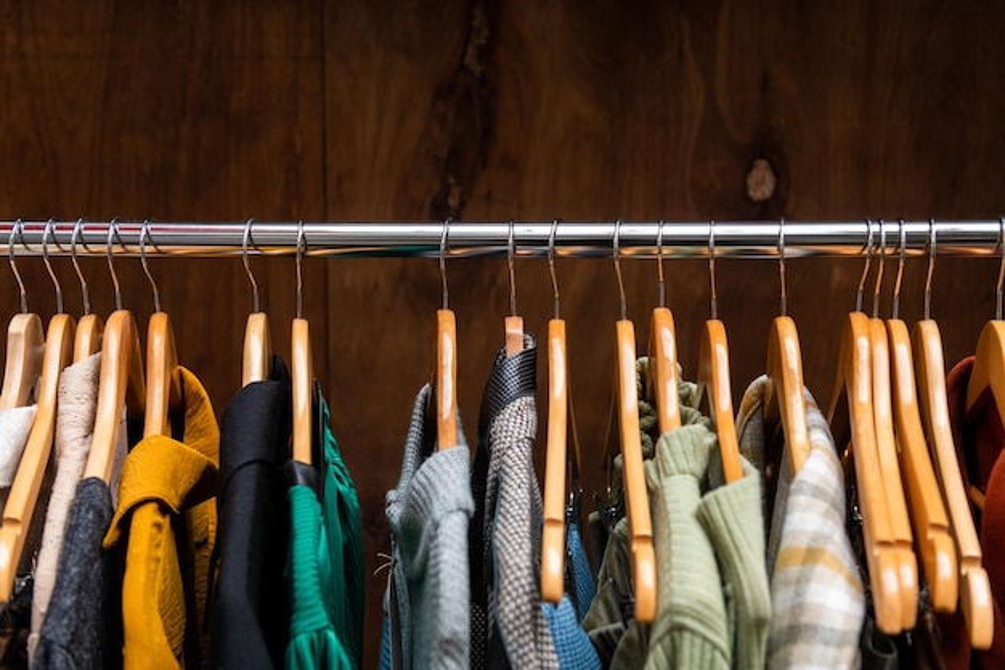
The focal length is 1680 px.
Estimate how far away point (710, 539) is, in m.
1.07
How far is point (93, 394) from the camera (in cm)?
118.4
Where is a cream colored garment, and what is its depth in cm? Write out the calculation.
Pixel: (66, 476)
Endpoints: (31, 656), (89, 357)
Apparent size = sqrt((89 - 31)**2 + (656 - 357)**2) = 305 px
Real size ~ 21.0 cm
Depth = focal length * real size / apparent size = 1680 * 21.0 / 305 = 115.7 cm
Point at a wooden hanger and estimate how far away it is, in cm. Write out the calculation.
Pixel: (951, 469)
Endpoints: (931, 225), (983, 646)
Apparent size = sqrt((983 - 931)**2 + (646 - 225)**2) = 424 px
Real size ~ 28.1 cm
Depth = focal length * real size / apparent size = 1680 * 28.1 / 424 = 111.3 cm
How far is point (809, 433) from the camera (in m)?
1.13
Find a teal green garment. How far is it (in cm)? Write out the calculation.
Pixel: (344, 543)
Endpoints: (321, 399), (353, 665)
Apparent size = sqrt((353 - 321)**2 + (665 - 399)**2) = 268 px
Real size ~ 19.2 cm
Depth = focal length * real size / apparent size = 1680 * 19.2 / 268 = 120.4 cm
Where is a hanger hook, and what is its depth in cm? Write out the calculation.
Pixel: (1000, 270)
Endpoints: (997, 320), (1002, 217)
Apparent size = sqrt((1002 - 997)**2 + (320 - 217)**2) = 103 px
Real size ~ 7.2 cm
Depth = focal length * real size / apparent size = 1680 * 7.2 / 103 = 117.4 cm
